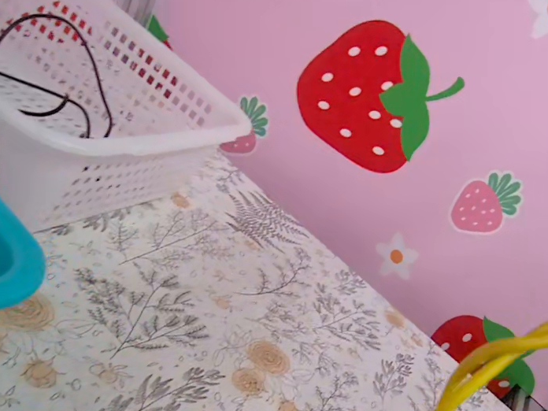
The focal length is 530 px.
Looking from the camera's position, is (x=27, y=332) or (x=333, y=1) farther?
(x=333, y=1)

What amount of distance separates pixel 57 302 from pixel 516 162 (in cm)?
50.1

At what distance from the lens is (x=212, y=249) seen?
0.572 m

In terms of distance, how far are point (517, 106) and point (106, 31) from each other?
44.6 cm

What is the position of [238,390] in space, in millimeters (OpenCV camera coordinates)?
(-28, 138, 425)

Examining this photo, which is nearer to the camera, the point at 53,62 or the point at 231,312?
the point at 231,312

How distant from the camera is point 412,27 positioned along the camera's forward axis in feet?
2.215

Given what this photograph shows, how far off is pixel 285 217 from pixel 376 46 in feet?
0.759

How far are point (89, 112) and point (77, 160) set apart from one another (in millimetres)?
261

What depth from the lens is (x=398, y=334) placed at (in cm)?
60.9

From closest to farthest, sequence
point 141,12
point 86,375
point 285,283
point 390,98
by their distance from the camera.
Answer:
point 86,375 < point 285,283 < point 390,98 < point 141,12

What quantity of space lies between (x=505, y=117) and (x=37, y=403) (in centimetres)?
54.3

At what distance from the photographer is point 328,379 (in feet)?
1.586

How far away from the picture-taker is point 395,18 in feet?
2.253

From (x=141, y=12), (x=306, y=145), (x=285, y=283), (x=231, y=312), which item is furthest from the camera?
(x=141, y=12)

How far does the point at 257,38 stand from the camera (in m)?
0.792

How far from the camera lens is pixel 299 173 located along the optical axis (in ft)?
2.581

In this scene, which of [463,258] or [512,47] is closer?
[512,47]

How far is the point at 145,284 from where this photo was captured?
48.3 centimetres

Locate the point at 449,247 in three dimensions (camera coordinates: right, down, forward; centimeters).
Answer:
(23.3, 5.0, 68.1)

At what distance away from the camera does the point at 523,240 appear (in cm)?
62.8

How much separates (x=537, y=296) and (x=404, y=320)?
180mm

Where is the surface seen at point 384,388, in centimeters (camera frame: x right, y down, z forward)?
(10.9, 17.3, 51.0)
